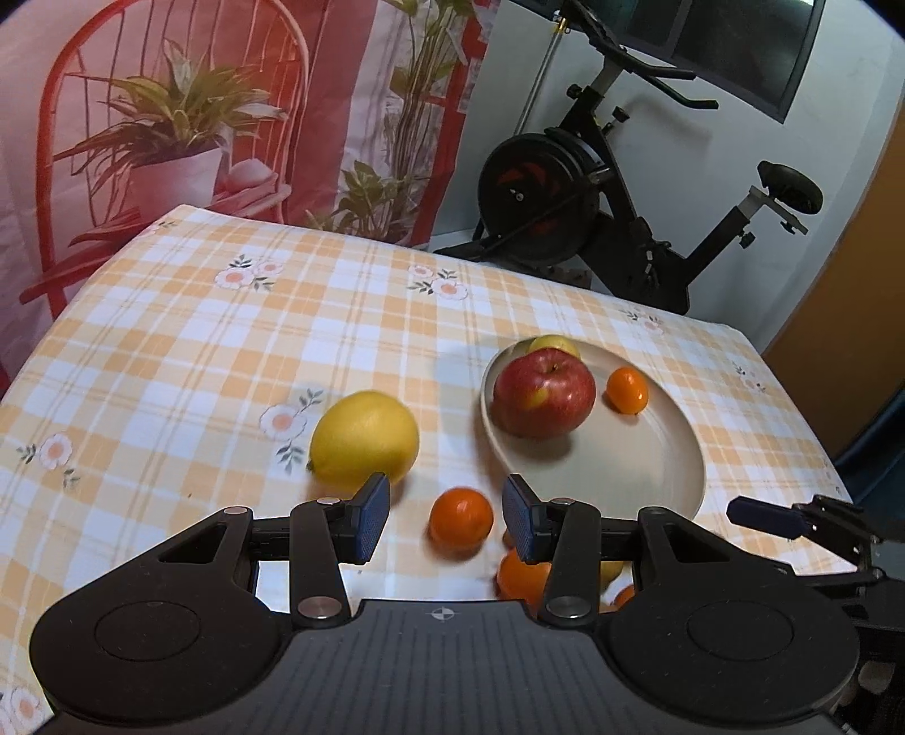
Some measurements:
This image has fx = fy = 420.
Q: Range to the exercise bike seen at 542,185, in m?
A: 1.265 m, roughly.
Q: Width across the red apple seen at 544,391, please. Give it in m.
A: Roughly 0.070 m.
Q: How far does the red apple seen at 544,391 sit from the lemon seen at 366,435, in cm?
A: Straight line: 11.6 cm.
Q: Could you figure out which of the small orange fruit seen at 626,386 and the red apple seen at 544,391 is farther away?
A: The small orange fruit, I'd say.
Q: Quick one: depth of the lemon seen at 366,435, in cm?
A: Looks like 21.3 cm.
